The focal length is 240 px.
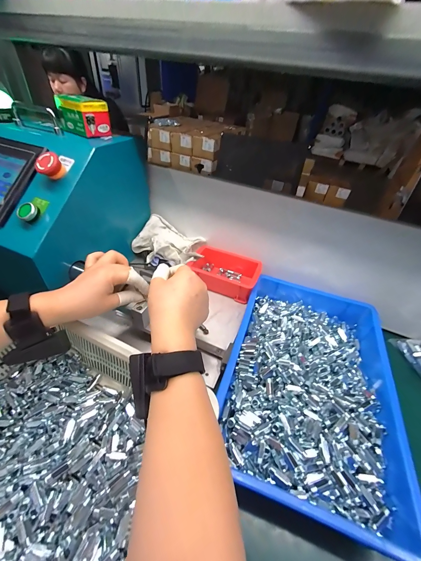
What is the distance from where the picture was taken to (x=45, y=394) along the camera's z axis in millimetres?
341

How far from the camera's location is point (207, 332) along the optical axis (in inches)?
17.24

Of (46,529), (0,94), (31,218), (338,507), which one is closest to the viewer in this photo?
(46,529)

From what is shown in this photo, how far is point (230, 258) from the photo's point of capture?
1.789ft

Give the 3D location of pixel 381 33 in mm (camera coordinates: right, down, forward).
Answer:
(165, -238, 228)

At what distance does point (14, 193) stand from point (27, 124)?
0.179 m

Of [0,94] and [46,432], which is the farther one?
[0,94]

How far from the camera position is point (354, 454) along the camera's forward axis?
0.294 m

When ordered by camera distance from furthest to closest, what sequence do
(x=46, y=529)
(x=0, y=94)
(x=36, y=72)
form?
(x=36, y=72), (x=0, y=94), (x=46, y=529)

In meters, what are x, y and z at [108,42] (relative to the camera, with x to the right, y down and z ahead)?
(-0.146, -0.339, 0.336)

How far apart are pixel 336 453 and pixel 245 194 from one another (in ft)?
1.416

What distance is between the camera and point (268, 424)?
0.324 meters

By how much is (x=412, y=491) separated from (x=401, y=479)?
14 millimetres

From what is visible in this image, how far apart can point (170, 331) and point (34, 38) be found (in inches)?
20.74

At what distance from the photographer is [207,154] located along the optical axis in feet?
6.562

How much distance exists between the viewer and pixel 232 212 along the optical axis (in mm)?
508

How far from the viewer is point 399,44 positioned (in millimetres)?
229

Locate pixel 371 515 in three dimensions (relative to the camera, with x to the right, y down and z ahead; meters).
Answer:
(0.182, 0.266, 0.267)

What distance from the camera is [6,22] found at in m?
0.376

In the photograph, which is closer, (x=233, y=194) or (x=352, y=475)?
(x=352, y=475)

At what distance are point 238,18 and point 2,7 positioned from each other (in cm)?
39.5

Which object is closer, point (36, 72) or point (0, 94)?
point (0, 94)
